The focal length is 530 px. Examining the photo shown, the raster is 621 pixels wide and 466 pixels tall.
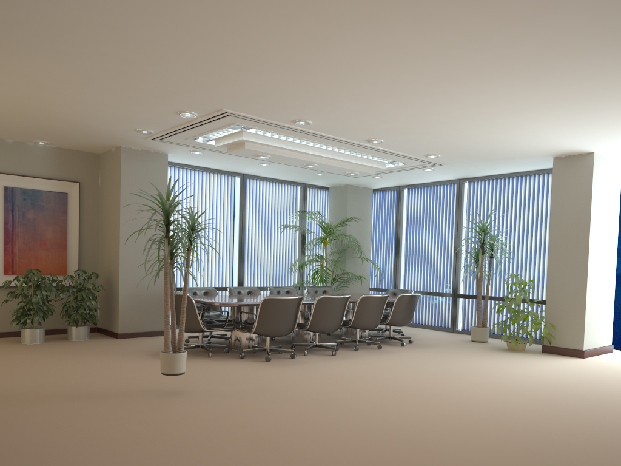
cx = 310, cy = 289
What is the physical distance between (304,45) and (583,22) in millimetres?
2054

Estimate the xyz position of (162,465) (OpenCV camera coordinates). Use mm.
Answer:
(-919, 1090, 3329)

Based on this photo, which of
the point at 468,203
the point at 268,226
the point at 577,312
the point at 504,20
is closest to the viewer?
the point at 504,20

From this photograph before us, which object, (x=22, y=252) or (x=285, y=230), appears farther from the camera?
(x=285, y=230)

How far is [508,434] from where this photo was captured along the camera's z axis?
164 inches

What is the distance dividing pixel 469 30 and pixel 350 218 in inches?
278

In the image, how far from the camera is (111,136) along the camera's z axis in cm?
774

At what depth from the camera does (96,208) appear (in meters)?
9.09

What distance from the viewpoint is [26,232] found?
27.5 ft

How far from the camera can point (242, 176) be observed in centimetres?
1064

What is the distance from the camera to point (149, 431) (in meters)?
3.97

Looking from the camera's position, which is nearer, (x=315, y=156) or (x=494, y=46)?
(x=494, y=46)

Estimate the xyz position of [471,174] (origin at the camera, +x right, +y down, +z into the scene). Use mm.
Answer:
(3002, -2152, 9971)

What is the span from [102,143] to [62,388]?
4.49 metres

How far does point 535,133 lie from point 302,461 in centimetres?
546

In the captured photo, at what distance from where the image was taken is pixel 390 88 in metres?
5.32

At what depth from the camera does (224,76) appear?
5099 millimetres

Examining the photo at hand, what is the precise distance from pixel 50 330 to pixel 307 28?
22.4ft

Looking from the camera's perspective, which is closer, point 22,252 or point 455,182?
point 22,252

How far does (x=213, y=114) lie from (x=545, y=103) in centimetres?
372

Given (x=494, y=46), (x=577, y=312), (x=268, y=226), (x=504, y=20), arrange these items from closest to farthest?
(x=504, y=20) < (x=494, y=46) < (x=577, y=312) < (x=268, y=226)

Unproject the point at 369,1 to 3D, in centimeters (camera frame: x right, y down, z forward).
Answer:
(39, -193, 358)

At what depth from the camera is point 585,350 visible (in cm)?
800
